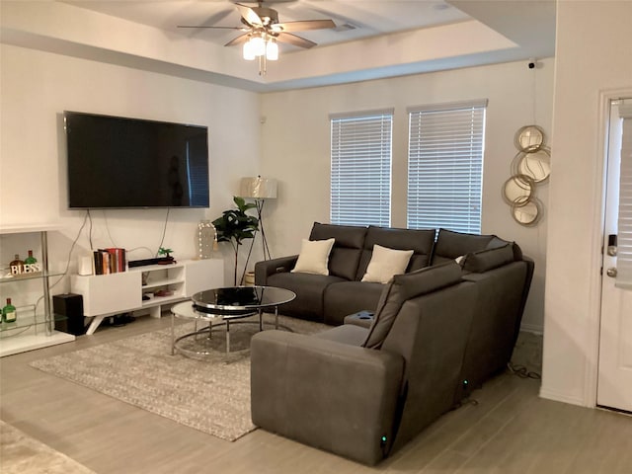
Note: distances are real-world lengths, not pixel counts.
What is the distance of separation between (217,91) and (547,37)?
3827 mm

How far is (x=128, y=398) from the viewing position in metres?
3.59

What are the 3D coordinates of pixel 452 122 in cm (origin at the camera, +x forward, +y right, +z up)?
(574, 146, 122)

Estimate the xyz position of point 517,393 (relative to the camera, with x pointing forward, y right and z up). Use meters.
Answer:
(3.71, 1.40, -1.08)

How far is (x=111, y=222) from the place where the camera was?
220 inches

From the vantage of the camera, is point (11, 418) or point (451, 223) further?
point (451, 223)

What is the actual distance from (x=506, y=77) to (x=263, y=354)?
154 inches

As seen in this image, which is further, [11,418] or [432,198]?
[432,198]

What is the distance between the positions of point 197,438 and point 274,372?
585 mm

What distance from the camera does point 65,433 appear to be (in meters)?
3.11

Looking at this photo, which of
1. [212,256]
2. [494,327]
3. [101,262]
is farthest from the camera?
[212,256]

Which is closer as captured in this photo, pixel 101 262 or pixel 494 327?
pixel 494 327

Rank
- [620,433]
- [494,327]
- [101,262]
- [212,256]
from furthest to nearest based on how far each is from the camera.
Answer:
[212,256] > [101,262] > [494,327] > [620,433]

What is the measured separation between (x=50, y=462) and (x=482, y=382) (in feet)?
9.06

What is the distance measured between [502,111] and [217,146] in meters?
3.36

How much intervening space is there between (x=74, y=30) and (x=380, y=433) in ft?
13.7

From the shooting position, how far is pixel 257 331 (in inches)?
201

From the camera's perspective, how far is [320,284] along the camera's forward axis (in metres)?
5.43

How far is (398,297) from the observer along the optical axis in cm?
275

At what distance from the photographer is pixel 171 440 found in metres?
3.02

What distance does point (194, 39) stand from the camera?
18.6ft

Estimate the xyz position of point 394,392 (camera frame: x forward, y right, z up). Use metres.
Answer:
(2.69, 0.39, -0.78)

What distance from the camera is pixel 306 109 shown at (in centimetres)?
688
